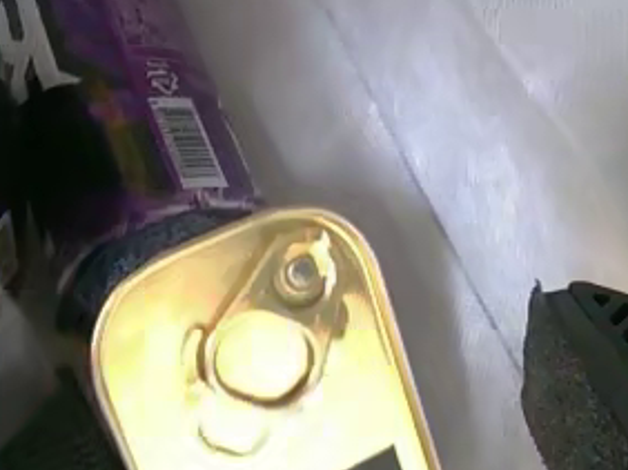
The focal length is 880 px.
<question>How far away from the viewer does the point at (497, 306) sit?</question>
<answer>It's 19.2 centimeters away.</answer>
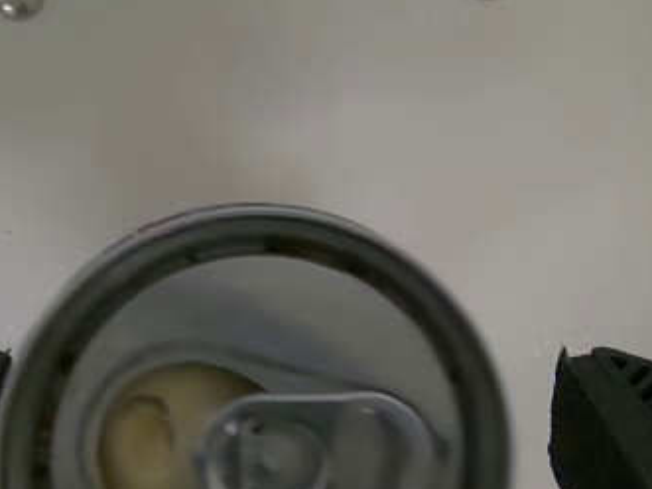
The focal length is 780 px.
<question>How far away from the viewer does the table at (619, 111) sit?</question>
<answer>It's 25.1 centimeters away.</answer>
